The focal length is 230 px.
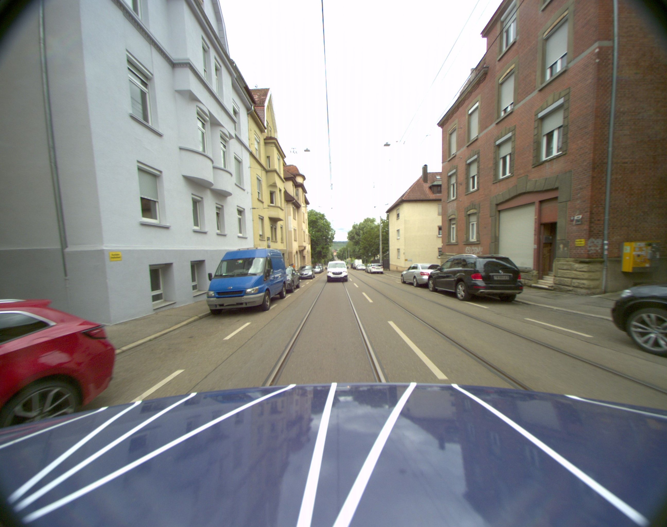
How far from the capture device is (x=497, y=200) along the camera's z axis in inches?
502

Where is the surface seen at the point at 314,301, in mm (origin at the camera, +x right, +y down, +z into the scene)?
(-902, 1590, 10566)

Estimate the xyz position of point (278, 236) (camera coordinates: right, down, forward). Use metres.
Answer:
(-6.00, -3.15, 24.83)

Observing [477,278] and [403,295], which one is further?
[403,295]

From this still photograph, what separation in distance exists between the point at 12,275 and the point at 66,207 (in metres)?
2.29

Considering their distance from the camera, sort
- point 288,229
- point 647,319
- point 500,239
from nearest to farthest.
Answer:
point 647,319 → point 500,239 → point 288,229

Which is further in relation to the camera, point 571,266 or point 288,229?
point 288,229

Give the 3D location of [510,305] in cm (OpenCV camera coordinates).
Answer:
(646, 143, 861)

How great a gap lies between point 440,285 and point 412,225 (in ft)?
68.4

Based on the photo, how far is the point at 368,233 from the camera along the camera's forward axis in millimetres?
67972

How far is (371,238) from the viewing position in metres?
66.9

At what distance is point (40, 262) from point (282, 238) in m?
21.8

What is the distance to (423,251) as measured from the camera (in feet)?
99.4

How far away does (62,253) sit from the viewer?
6.02m

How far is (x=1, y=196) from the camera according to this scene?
234 inches

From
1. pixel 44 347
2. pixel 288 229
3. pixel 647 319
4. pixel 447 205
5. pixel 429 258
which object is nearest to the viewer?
pixel 44 347

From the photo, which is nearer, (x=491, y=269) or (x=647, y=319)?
(x=647, y=319)

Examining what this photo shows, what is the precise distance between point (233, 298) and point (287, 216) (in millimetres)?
27028

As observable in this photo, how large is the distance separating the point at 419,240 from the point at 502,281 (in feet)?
76.0

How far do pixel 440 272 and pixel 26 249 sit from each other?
1380cm

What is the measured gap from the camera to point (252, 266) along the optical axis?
31.0ft

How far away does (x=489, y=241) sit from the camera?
1352 centimetres

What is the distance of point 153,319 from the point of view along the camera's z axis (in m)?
7.36
